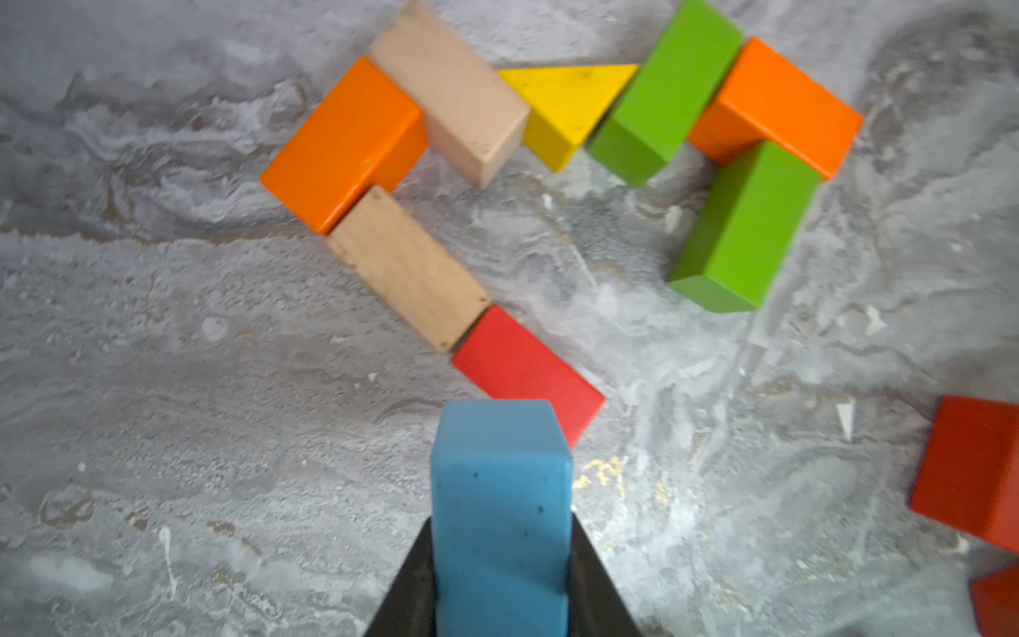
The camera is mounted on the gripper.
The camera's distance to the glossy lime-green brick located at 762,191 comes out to 6 inches.
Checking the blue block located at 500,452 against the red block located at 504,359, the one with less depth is the blue block.
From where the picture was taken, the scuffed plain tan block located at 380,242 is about 5 inches away.
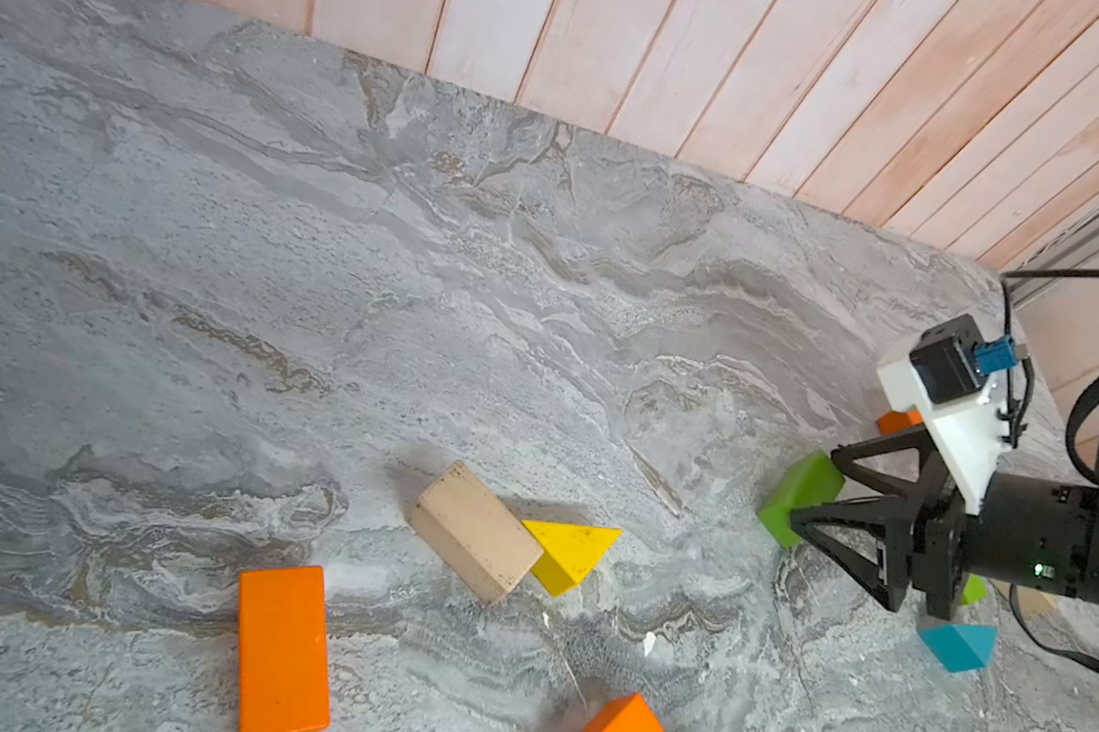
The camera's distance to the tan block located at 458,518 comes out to 11 inches.
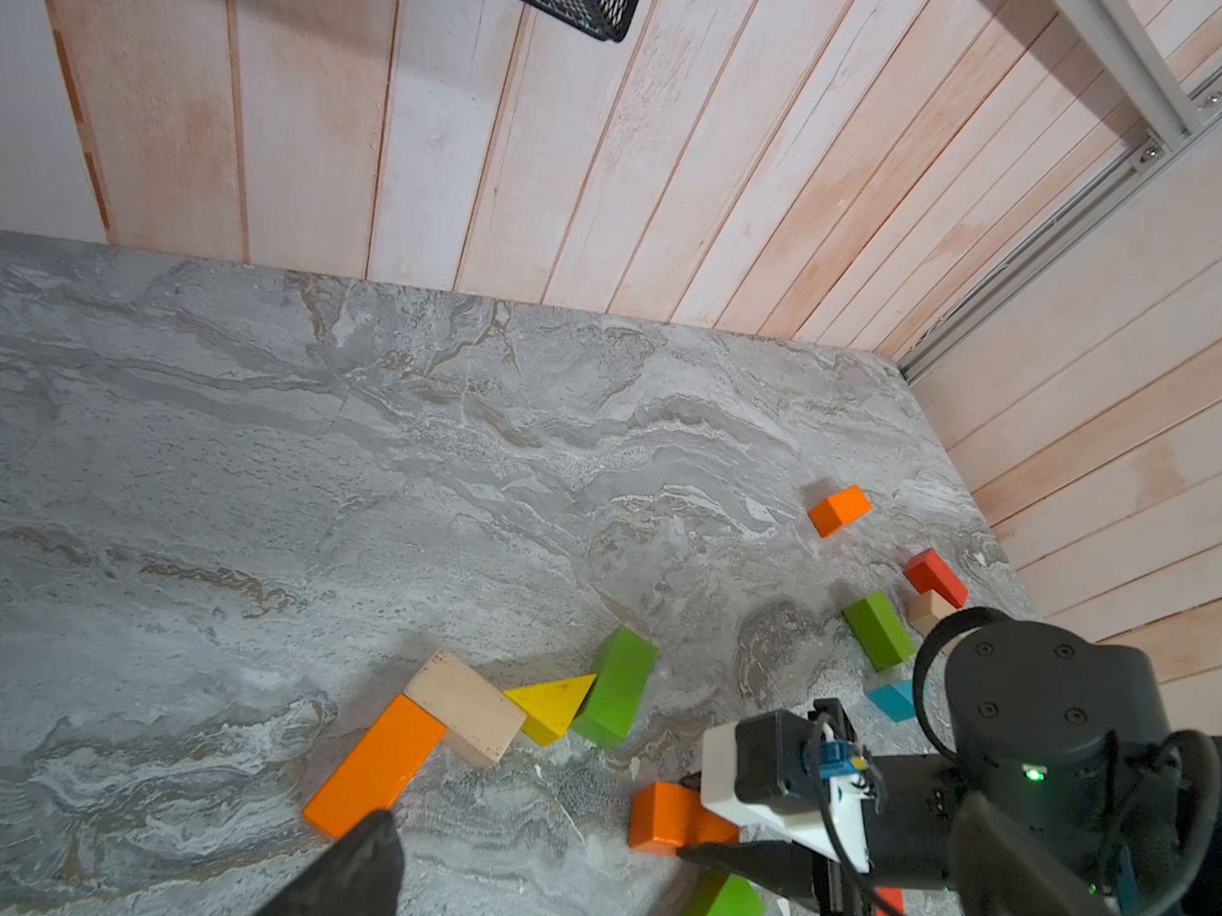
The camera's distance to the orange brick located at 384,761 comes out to 10 inches.
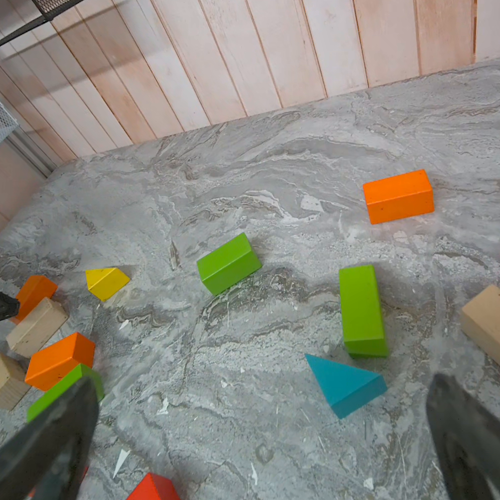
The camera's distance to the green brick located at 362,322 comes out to 10 inches.
